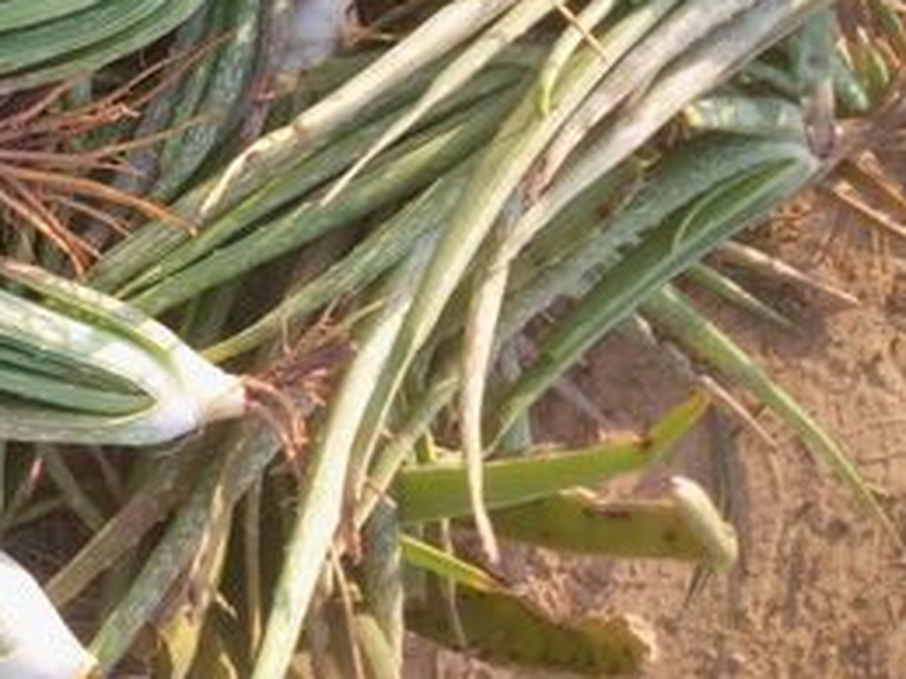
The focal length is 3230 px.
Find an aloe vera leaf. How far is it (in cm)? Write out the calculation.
Pixel: (540, 470)
Endpoints: (400, 505), (708, 407)
Size in pixels = sqrt((708 - 400)^2 + (505 - 407)^2) = 323 px
Real size: about 14.0 cm
Depth = focal length * real size / size in pixels = 3230 * 14.0 / 323 = 140.0 cm
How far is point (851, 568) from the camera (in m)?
1.733
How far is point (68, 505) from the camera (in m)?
1.484
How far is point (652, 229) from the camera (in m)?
1.525
